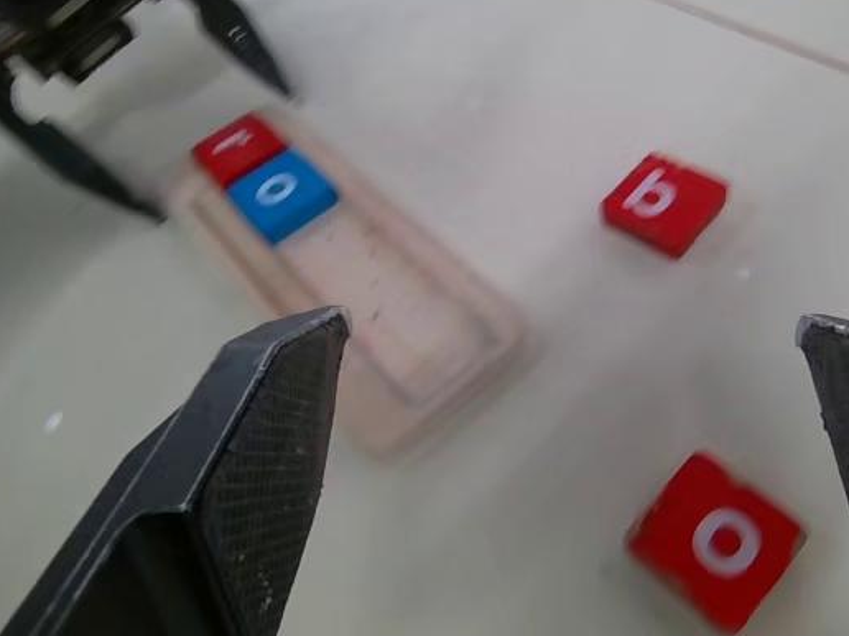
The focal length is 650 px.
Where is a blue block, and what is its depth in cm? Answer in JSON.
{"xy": [283, 194], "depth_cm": 23.1}
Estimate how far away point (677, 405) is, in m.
0.17
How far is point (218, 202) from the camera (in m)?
0.24
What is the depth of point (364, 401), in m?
0.18
